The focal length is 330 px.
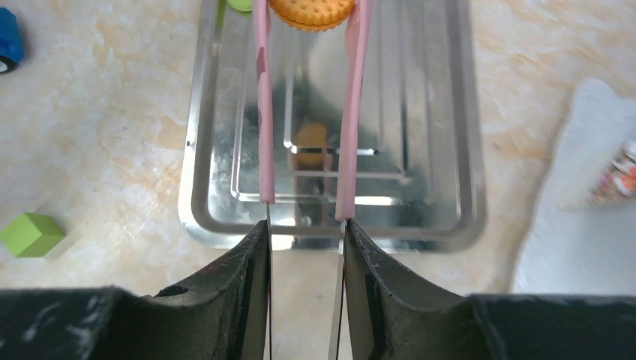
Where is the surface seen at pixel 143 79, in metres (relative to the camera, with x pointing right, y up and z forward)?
(-0.165, 0.096, 0.303)

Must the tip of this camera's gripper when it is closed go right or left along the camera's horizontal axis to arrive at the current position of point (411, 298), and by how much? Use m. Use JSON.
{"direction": "right", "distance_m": 0.023}

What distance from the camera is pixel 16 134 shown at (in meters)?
0.29

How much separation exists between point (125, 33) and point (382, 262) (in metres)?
0.34

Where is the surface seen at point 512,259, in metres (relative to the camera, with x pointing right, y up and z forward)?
(0.167, -0.067, 0.276)

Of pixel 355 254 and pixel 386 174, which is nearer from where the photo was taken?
pixel 355 254

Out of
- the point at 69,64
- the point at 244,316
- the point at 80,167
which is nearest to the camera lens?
the point at 244,316

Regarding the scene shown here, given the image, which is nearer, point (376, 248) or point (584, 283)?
point (376, 248)

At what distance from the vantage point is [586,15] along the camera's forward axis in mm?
330

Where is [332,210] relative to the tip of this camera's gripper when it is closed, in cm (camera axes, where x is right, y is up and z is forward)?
(1.6, -0.4, 13.2)

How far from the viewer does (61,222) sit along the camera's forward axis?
27.4 centimetres

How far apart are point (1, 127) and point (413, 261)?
1.263 feet

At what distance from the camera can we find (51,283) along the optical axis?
26.3cm

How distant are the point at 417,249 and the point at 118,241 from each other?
0.826 ft

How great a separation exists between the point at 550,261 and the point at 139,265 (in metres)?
0.34

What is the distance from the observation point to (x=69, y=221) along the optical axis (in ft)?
0.90

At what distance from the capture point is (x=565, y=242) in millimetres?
274

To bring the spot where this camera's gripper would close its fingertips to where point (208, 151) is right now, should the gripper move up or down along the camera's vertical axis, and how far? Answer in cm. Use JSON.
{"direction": "up", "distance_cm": 4.8}

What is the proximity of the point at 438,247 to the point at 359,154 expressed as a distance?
4.13 inches

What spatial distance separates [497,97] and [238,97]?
0.24 m

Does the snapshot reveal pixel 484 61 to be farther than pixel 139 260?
Yes

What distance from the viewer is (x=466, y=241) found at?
10.74 inches

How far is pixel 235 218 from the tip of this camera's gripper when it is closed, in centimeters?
14.5

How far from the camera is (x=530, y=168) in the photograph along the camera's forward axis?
0.963ft

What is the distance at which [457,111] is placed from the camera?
30.1cm

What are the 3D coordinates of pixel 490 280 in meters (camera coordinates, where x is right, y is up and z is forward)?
(0.145, -0.083, 0.272)

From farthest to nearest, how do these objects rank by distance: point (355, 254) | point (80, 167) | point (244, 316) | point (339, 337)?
point (80, 167) > point (339, 337) > point (355, 254) > point (244, 316)
